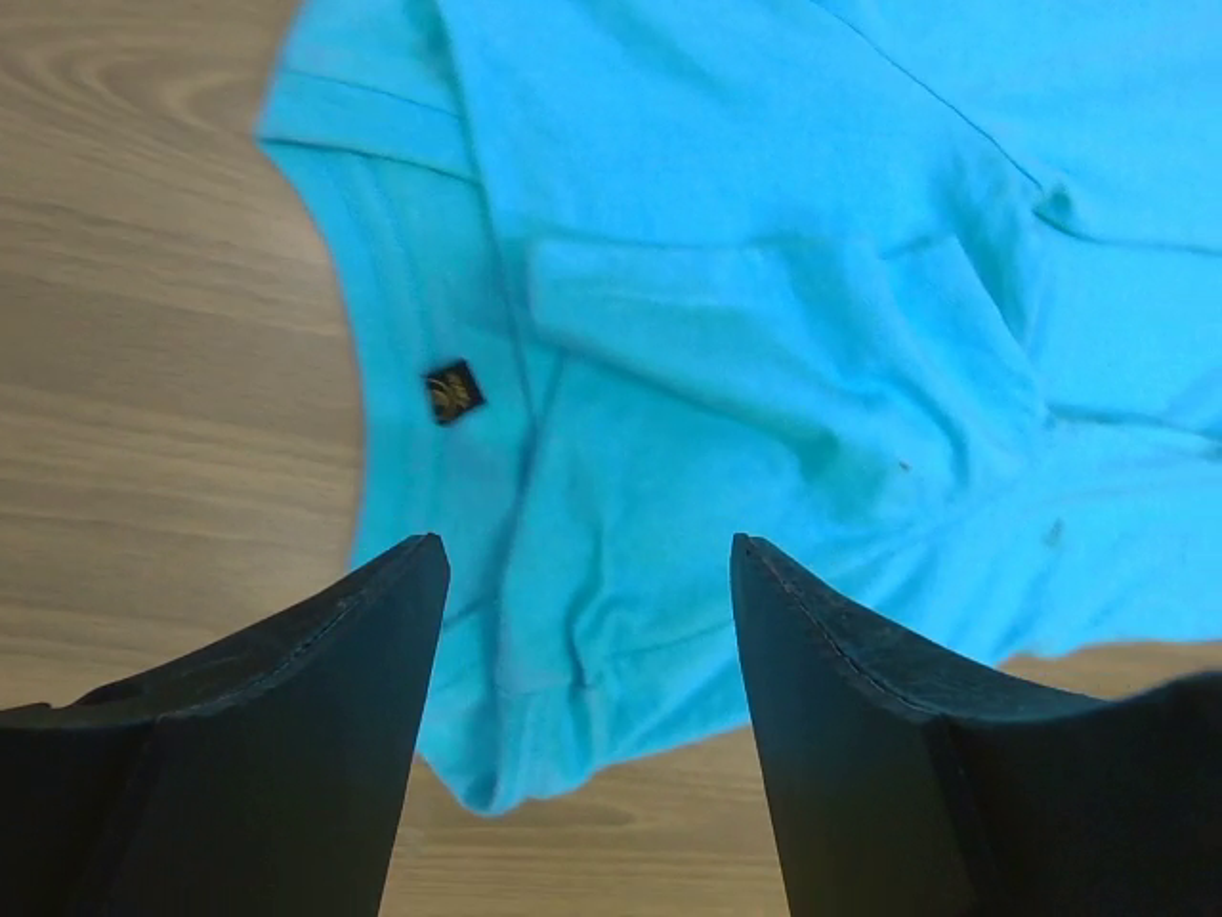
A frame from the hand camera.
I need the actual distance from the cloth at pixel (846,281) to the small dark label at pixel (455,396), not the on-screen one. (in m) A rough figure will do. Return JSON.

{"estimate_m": 0.13}

